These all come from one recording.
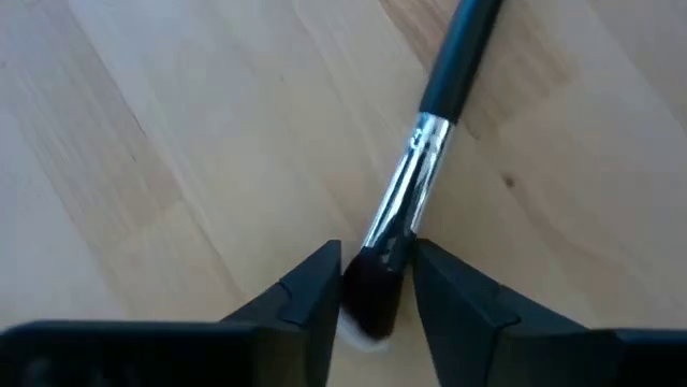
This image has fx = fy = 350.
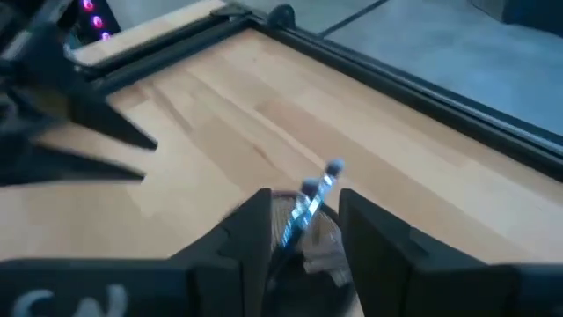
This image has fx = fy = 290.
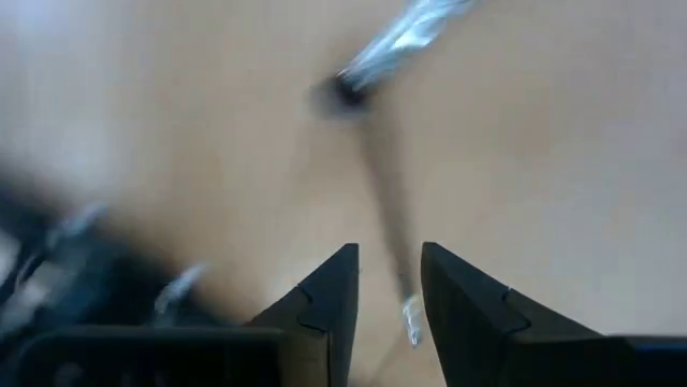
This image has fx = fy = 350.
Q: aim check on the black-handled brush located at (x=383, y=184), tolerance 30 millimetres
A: yes
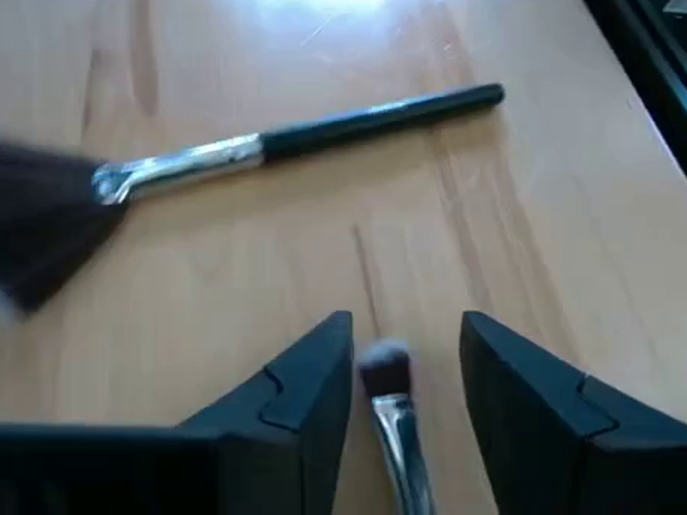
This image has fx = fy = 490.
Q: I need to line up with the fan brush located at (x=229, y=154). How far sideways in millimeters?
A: 41 millimetres to the left
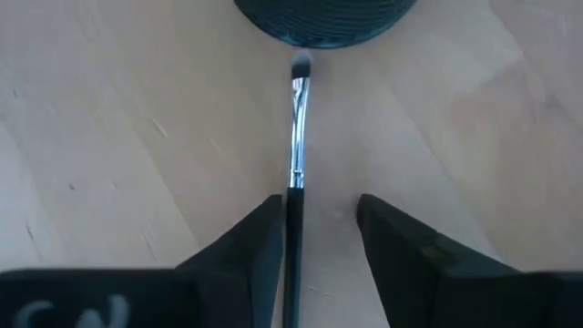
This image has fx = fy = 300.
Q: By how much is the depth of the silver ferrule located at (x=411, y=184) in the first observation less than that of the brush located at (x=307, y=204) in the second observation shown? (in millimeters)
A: 78 millimetres
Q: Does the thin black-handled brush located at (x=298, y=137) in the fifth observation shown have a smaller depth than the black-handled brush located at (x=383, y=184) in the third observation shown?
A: yes
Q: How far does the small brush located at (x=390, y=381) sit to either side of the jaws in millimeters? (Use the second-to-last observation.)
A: 2 millimetres to the left
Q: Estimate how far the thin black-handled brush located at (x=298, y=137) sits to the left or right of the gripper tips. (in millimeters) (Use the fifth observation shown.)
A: 8 millimetres to the left
